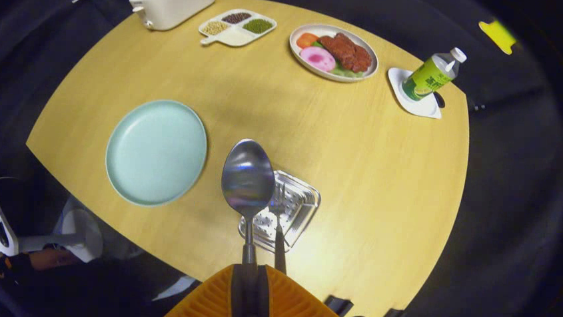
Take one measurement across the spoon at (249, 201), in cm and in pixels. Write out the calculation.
Actual size ≈ 3.3 cm
Edges: (226, 201), (269, 201)
Size in pixels = 269 − 226 = 43 px
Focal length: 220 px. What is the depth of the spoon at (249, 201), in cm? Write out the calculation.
Depth = focal length × actual size / size in pixels = 220 × 3.3 / 43 = 16.9 cm
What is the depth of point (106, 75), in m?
0.417
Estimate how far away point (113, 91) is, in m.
0.407
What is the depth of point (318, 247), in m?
0.333
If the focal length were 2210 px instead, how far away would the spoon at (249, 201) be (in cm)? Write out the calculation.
Depth = focal length × actual size / size in pixels = 2210 × 3.3 / 43 = 169.6 cm
